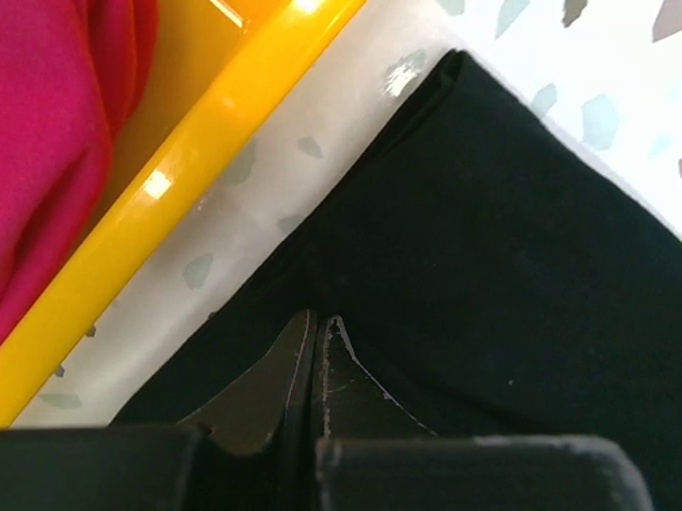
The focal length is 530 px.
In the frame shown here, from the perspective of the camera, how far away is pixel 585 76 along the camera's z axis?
0.16 metres

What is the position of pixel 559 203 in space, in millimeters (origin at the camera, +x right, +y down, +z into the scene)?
(70, -17, 168)

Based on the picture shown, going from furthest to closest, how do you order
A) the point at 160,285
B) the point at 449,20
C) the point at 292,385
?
1. the point at 160,285
2. the point at 449,20
3. the point at 292,385

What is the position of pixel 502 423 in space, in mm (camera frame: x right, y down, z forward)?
(59, 62, 194)

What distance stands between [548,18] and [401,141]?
2.22 inches

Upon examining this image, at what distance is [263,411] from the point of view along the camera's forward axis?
8.4 centimetres

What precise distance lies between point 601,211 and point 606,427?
8.4cm

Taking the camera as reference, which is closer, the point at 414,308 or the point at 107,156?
the point at 107,156

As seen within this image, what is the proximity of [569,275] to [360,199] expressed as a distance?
2.98 inches

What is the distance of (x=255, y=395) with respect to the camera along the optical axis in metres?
0.09

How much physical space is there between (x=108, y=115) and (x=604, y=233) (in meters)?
0.15

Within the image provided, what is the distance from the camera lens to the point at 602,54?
157 mm

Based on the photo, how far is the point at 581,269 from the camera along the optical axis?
0.578ft

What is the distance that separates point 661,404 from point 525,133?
0.12 metres

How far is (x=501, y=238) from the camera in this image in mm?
171

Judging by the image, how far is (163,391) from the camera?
18.7 centimetres

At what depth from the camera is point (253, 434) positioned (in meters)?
0.07

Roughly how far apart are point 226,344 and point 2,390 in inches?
2.94

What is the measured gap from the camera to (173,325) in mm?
179

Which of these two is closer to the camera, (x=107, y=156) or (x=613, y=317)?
(x=107, y=156)

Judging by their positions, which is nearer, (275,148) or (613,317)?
(275,148)

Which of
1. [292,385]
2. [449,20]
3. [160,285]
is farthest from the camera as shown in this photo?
[160,285]

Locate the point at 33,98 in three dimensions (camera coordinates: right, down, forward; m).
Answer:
(-0.057, -0.029, 0.096)
